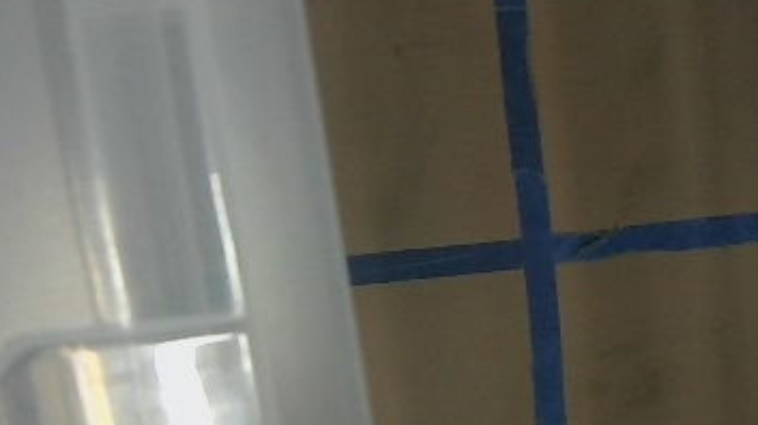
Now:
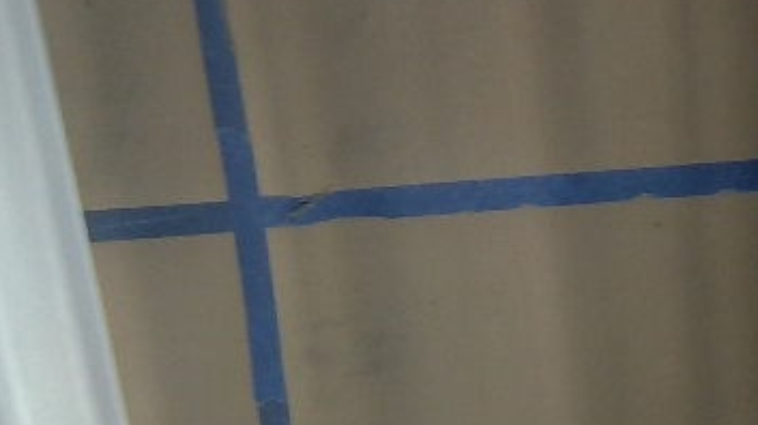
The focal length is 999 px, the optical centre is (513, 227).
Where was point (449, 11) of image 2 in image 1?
[742, 53]
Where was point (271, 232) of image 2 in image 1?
[561, 268]
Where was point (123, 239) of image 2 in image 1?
[418, 278]
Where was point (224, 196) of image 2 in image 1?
[517, 234]
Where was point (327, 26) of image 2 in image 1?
[625, 70]
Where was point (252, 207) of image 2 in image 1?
[544, 243]
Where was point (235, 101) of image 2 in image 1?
[533, 143]
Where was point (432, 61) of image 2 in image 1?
[724, 100]
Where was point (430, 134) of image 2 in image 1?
[718, 169]
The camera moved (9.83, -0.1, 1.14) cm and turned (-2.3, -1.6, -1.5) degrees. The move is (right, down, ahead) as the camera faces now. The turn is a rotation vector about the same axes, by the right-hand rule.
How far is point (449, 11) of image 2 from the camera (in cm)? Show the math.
Same point in image 1: (742, 53)
Lens distortion: small
Corrected for the turn = (742, 53) rotated by (2.3, 1.6, 1.5) degrees = (779, 17)
Shift in x = 779 - 449 = 330 px
Pixels from centre = 779 - 513 = 266 px
Depth = (focal length * move right - pixels from centre * move ahead) / shift = (999 * 9.83 - 266 * 1.14) / 330 = (9820.17 - 303.24) / 330 = 9516.93 / 330 = 28.8 cm
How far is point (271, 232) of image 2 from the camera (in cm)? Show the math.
Same point in image 1: (561, 268)
Lens distortion: small
Corrected for the turn = (561, 268) rotated by (2.3, 1.6, 1.5) degrees = (588, 230)
Shift in x = 588 - 271 = 317 px
Pixels from centre = 588 - 513 = 75 px
Depth = (focal length * move right - pixels from centre * move ahead) / shift = (999 * 9.83 - 75 * 1.14) / 317 = (9820.17 - 85.5) / 317 = 9734.67 / 317 = 30.7 cm
